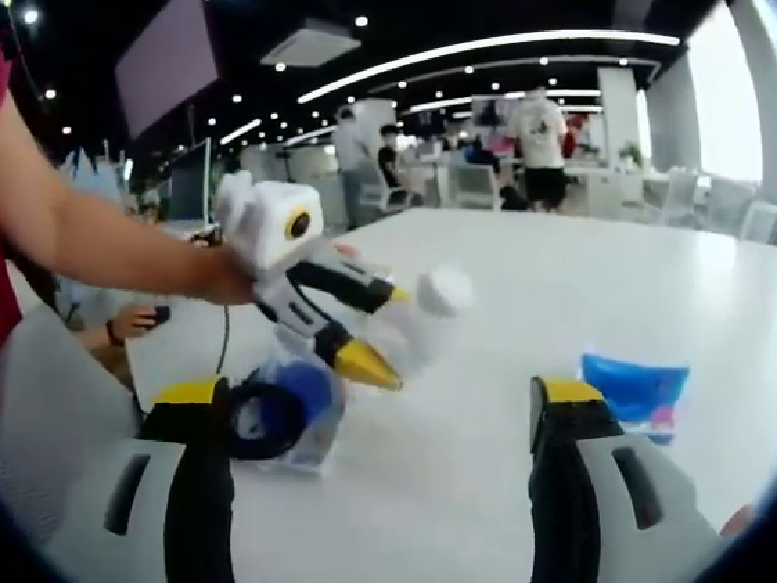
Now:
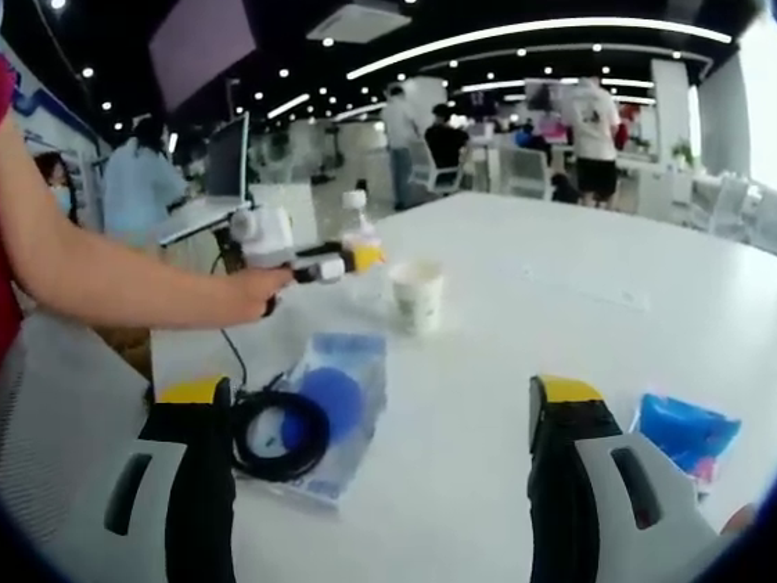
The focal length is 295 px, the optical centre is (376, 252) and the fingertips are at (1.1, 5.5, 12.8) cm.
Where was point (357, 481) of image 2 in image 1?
[335, 453]
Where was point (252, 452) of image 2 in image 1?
[239, 436]
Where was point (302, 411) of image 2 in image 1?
[279, 399]
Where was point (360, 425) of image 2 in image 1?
[333, 405]
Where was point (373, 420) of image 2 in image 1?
[343, 399]
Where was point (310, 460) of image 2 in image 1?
[290, 439]
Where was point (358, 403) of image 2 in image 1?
[329, 388]
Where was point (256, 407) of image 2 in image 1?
[239, 399]
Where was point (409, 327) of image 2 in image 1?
[372, 324]
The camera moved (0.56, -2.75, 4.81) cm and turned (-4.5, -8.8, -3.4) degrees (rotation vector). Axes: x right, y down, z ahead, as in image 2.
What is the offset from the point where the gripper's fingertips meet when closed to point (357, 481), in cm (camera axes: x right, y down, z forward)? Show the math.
Match in image 1: (335, 453)
Lens distortion: too large to triangulate
Estimated depth ≈ 18.9 cm
Right of the camera ≈ -1.6 cm
Down from the camera ≈ 19.0 cm
Offset = (right, down, depth) - fingertips = (-1.6, 19.0, 18.9) - (1.1, 5.5, 12.8) = (-2.7, 13.5, 6.1) cm
Is that point where the fingertips would close? no
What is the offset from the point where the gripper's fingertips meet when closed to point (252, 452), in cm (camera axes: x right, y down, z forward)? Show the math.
Match in image 1: (239, 436)
Lens distortion: too large to triangulate
Estimated depth ≈ 20.2 cm
Right of the camera ≈ -11.1 cm
Down from the camera ≈ 17.9 cm
Offset = (right, down, depth) - fingertips = (-11.1, 17.9, 20.2) - (1.1, 5.5, 12.8) = (-12.2, 12.4, 7.4) cm
Is that point where the fingertips would close? no
